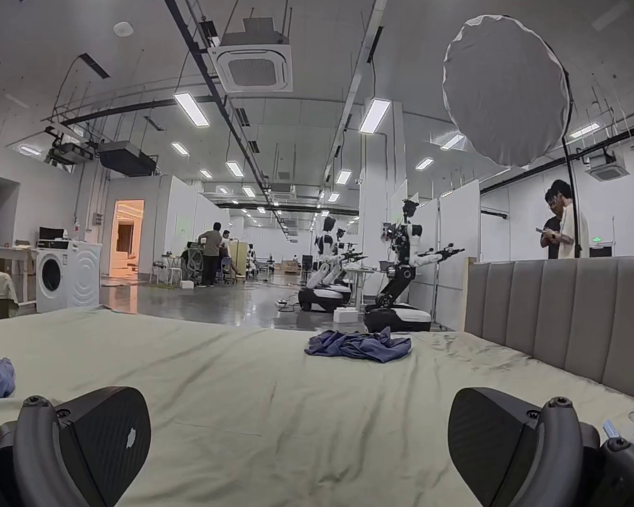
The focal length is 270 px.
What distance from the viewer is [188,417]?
14.68 inches

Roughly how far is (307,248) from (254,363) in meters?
7.335

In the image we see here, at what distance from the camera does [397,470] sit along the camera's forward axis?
0.939 ft

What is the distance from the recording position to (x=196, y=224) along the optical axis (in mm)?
7722

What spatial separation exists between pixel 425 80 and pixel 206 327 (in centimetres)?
680.6

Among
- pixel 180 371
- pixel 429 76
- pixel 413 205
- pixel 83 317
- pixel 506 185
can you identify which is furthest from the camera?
pixel 506 185

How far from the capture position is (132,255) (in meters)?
6.676

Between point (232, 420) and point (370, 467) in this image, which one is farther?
point (232, 420)

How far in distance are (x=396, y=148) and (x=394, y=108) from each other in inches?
48.06

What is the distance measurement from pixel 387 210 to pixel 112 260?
788.9 cm

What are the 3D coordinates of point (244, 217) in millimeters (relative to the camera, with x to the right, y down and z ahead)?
(-2203, -1110, 7968)

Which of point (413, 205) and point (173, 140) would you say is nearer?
point (413, 205)

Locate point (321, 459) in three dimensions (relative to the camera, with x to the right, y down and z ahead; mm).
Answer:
(11, 293, 312)

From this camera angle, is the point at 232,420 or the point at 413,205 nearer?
the point at 232,420

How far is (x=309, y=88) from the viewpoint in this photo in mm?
6109

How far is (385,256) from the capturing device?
6.375 metres

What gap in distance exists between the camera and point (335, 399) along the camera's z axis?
52.0 centimetres

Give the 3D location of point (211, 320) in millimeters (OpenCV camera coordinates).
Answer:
(-1287, 825, 3079)

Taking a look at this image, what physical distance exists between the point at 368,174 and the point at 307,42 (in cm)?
347.9

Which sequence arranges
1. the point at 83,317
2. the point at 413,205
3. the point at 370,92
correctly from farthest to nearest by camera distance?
the point at 370,92 → the point at 413,205 → the point at 83,317

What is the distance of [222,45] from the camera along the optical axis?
257.3 cm

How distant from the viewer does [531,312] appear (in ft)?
2.541

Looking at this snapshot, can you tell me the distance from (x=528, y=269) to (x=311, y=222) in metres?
7.429
